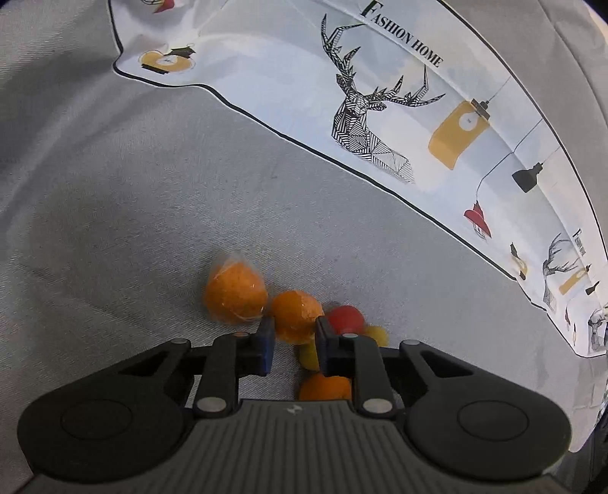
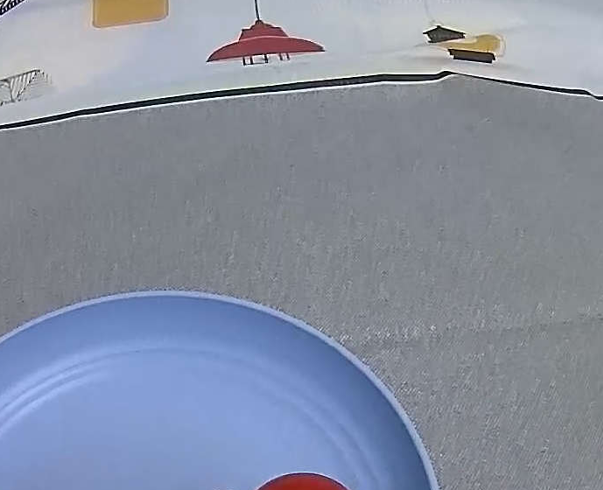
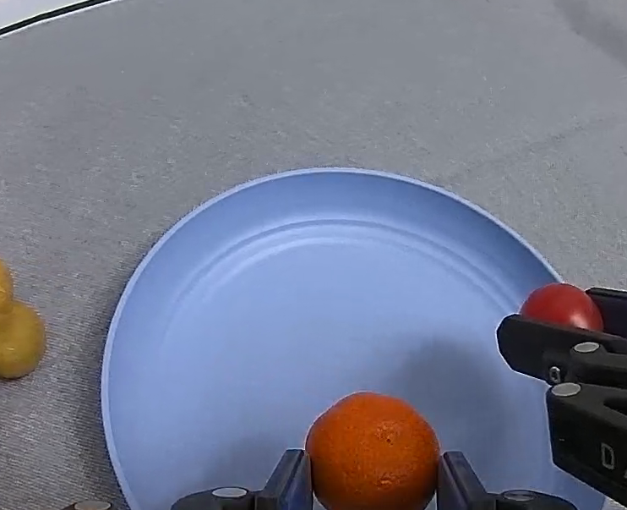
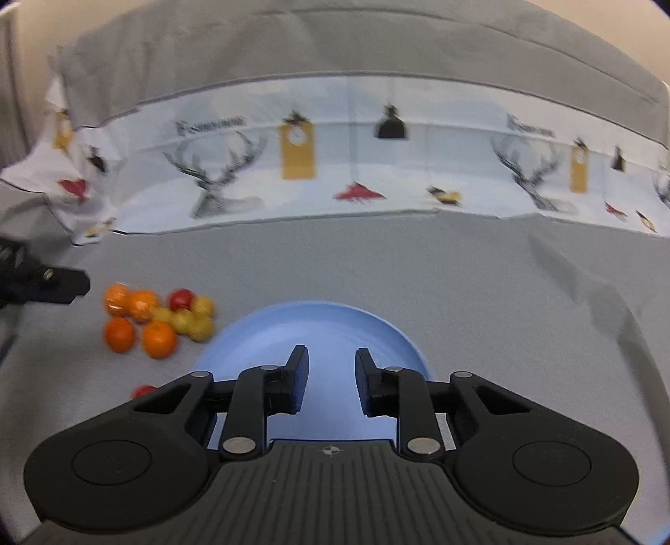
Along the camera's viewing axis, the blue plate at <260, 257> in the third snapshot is twenty-six centimetres out.
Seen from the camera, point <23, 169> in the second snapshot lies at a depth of thirty-six centimetres.
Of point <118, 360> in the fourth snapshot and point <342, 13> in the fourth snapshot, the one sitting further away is point <342, 13> in the fourth snapshot.
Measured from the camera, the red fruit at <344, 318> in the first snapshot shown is twenty centimetres away.
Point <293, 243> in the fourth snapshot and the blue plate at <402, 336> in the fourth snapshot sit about twenty centimetres from each other.
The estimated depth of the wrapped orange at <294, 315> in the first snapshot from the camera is fifteen centimetres.
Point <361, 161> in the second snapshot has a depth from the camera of thirty-six centimetres.
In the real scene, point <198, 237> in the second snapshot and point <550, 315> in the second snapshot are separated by seventeen centimetres, point to point.
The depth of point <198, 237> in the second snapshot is thirty-two centimetres.
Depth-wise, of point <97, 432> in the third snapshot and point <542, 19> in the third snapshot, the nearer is point <97, 432> in the third snapshot.
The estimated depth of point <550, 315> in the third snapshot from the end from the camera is twenty-eight centimetres.
